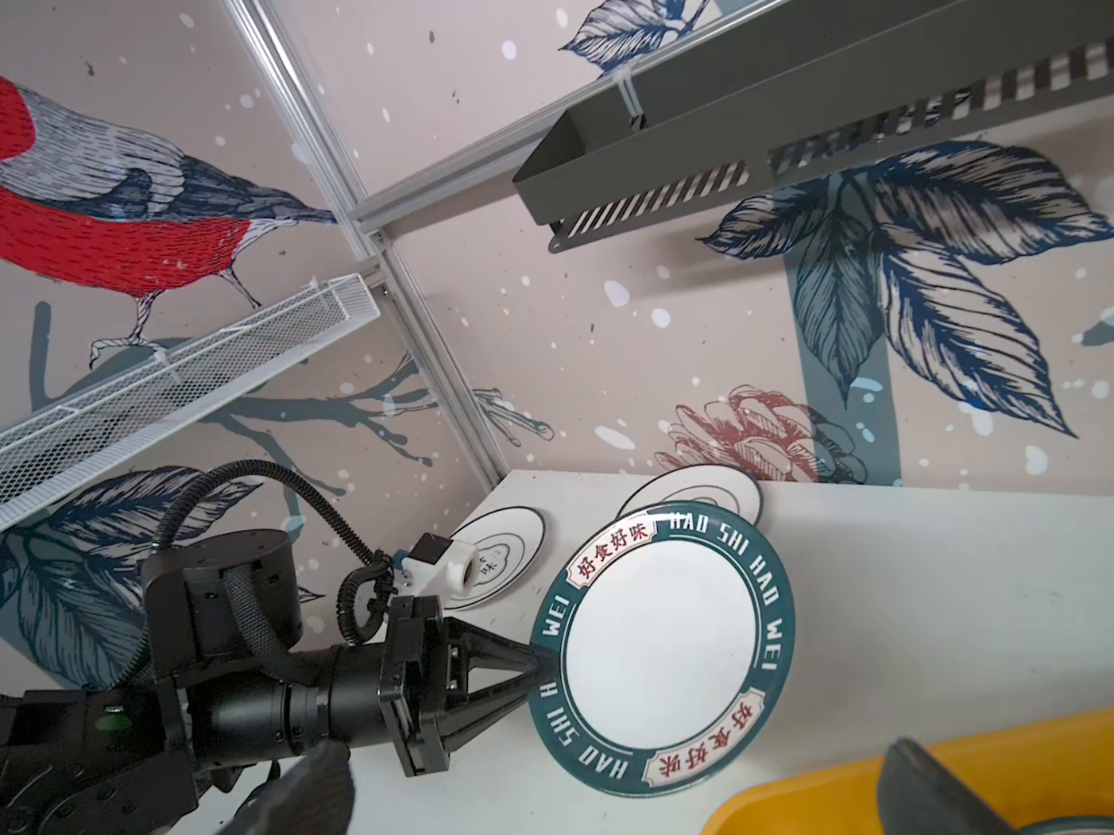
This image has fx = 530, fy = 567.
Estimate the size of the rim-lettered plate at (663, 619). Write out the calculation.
True size ~ 17.3 cm
Edge pixels: (658, 794), (666, 503)
Size in pixels = sqrt((666 - 658)**2 + (794 - 503)**2) = 291 px
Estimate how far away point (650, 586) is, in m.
0.373
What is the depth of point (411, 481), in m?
0.837
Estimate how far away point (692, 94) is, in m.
0.424
